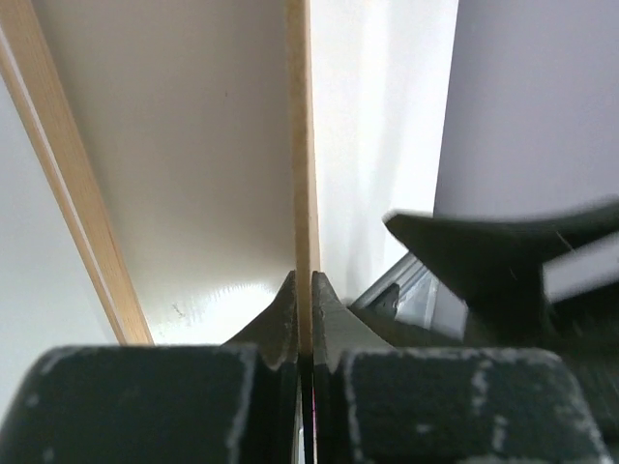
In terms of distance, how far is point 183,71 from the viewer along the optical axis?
0.796 feet

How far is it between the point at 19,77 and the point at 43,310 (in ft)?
0.415

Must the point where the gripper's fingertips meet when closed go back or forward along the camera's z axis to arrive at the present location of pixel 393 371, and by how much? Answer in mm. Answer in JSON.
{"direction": "back", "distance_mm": 116}

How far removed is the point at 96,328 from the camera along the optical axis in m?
0.246

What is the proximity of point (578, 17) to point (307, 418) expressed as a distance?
2.128ft

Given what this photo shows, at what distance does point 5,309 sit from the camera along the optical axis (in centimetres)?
20.3

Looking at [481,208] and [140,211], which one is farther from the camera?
[481,208]

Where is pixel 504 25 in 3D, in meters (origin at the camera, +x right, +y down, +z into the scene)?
(0.288, -0.312, 0.567)

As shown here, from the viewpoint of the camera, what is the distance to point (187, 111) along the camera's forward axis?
253 mm

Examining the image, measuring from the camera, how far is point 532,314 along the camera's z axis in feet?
0.676

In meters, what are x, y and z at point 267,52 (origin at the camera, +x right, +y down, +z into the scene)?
(-0.036, -0.139, 0.290)

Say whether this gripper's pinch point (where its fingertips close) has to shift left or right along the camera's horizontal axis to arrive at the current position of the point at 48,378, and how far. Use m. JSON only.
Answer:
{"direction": "left", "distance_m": 0.021}

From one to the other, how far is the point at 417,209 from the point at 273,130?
1.192 ft

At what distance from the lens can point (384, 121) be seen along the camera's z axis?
45.7 centimetres

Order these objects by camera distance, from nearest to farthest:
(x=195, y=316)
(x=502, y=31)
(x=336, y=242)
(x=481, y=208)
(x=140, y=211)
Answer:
(x=140, y=211)
(x=195, y=316)
(x=336, y=242)
(x=502, y=31)
(x=481, y=208)

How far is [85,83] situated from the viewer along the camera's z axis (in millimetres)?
202

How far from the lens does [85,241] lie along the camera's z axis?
22.5 cm

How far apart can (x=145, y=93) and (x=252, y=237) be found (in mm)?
150

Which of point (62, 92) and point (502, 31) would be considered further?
point (502, 31)

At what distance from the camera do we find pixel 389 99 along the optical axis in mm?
452

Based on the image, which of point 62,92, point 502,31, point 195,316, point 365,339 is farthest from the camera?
point 502,31

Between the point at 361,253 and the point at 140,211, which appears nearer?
the point at 140,211

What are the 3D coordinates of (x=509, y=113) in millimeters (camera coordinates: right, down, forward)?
(319, -195, 614)

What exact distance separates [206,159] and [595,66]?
1.839 ft

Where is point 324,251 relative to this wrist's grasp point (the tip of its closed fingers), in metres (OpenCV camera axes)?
(0.014, 0.004, 0.290)

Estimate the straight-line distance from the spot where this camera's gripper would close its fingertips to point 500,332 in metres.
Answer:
0.129

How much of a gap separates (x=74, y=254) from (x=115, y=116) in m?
0.085
